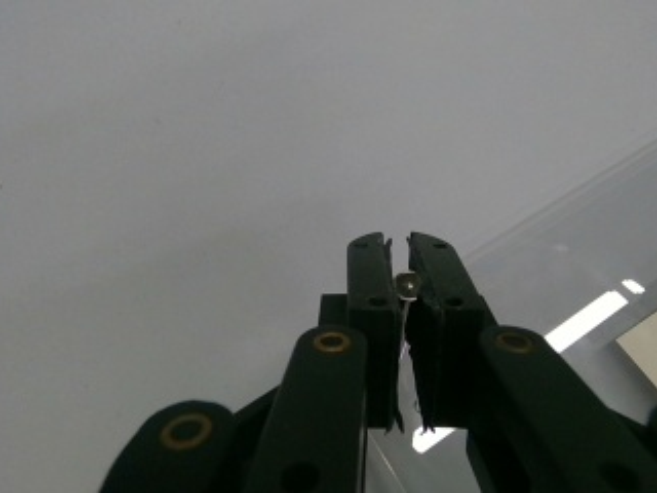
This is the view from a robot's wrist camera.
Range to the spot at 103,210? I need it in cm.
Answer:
15.4
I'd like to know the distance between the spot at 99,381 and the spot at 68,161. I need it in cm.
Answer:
7.7
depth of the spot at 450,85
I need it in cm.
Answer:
18.2
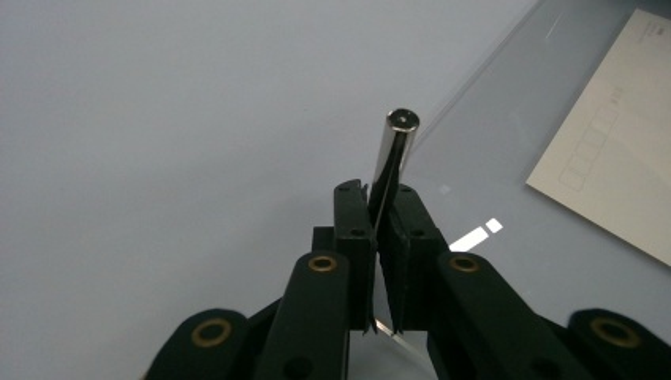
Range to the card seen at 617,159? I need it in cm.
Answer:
15.3
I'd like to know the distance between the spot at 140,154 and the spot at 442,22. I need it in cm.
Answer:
18.5
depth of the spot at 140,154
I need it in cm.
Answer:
14.4
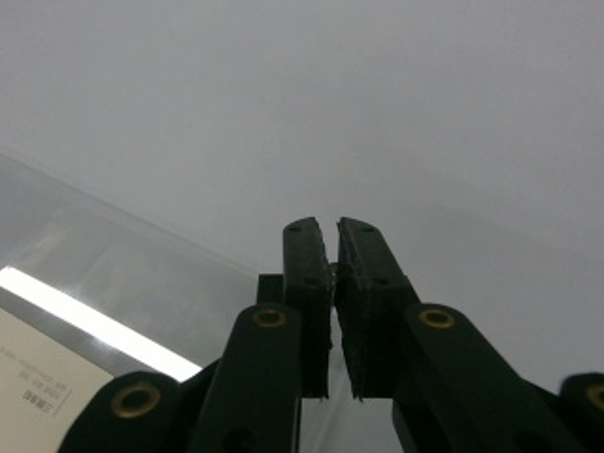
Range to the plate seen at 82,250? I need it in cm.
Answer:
16.2
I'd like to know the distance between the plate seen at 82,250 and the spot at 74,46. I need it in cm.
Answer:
10.8
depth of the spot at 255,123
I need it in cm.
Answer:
18.3
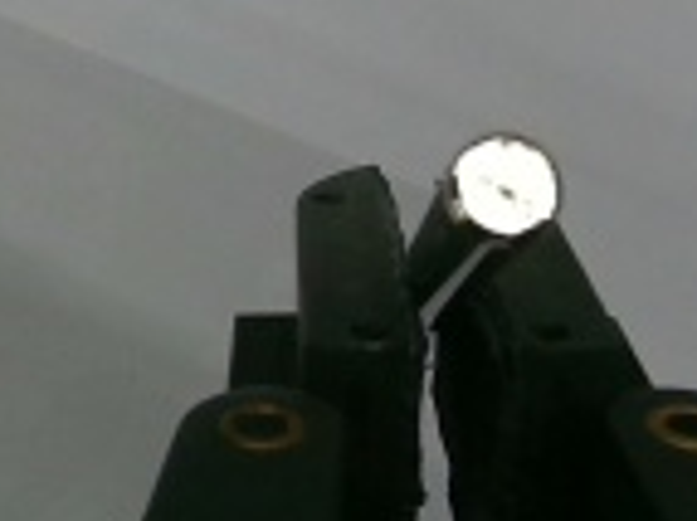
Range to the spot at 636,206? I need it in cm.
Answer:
20.6
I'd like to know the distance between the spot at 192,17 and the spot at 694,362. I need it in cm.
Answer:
11.7
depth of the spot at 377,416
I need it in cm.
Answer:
7.7
